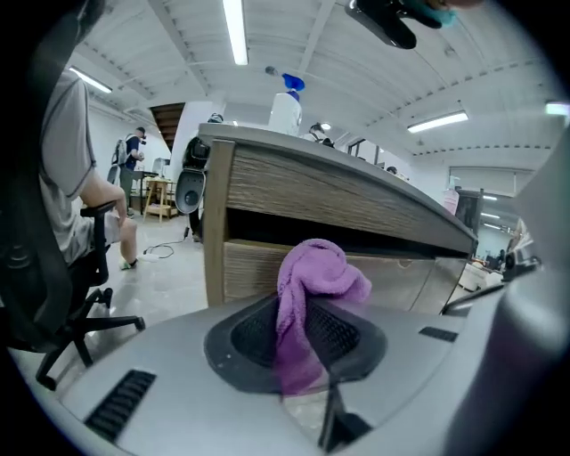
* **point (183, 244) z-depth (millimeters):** 1334
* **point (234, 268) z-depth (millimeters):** 112
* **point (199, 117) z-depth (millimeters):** 2053
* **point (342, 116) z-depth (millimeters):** 2296
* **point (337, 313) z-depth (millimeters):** 75
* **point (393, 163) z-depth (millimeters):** 3559
